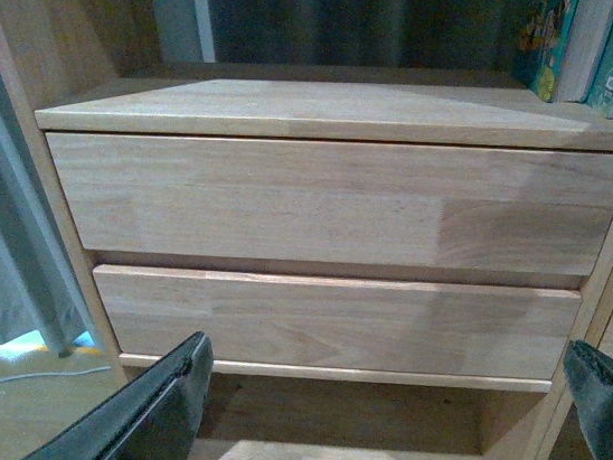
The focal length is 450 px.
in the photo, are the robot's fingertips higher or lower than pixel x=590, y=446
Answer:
higher
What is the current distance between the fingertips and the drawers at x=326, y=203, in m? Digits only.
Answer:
0.343
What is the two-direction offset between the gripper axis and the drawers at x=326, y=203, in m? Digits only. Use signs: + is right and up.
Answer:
(-0.028, -0.101)
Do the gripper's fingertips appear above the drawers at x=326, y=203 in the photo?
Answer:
no
